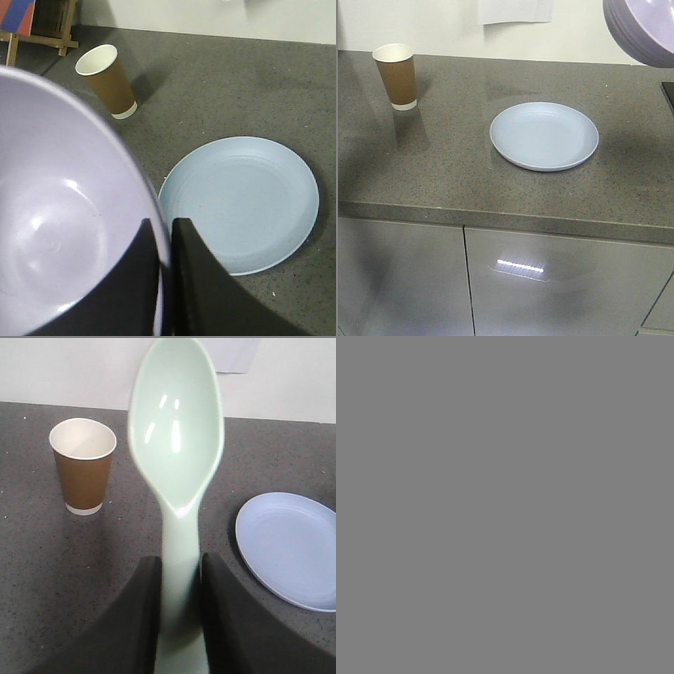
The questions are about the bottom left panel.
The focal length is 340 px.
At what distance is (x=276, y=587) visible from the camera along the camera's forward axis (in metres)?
0.501

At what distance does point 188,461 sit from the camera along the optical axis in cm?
12.8

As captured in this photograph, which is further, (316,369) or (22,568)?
(316,369)

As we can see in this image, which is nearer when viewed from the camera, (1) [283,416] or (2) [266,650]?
(2) [266,650]

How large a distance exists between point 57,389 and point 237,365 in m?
0.377

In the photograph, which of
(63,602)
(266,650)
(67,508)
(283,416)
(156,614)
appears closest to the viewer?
(266,650)

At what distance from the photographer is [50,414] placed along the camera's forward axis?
713mm

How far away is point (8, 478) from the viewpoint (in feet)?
1.894

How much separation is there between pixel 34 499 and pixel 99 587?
0.616 ft

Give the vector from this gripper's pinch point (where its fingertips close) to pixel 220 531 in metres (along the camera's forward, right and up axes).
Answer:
(0.448, 0.082, -0.018)

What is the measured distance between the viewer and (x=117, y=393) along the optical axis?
737 millimetres

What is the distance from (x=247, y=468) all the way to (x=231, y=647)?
0.653 meters

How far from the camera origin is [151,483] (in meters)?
0.123

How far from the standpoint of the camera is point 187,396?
138mm

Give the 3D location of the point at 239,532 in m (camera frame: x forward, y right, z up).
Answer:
(0.538, 0.112, -0.042)

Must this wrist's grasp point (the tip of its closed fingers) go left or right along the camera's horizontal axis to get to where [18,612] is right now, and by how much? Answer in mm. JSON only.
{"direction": "left", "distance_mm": 187}

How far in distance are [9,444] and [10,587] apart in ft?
0.955

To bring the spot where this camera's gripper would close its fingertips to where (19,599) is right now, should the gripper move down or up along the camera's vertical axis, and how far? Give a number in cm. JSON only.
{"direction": "down", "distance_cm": 9.1}

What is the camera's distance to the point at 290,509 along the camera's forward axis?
614 millimetres

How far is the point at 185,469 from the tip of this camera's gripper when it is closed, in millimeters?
39

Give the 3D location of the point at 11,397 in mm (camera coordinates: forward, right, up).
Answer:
(714, -320, 222)

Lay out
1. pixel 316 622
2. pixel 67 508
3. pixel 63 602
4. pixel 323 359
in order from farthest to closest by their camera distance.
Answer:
pixel 323 359 → pixel 67 508 → pixel 316 622 → pixel 63 602

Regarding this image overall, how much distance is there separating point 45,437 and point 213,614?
2.077 feet

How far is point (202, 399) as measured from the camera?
0.138 m

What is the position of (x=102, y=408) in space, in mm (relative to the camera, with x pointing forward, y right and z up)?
(756, -145, 215)

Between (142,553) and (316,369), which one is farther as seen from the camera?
(316,369)
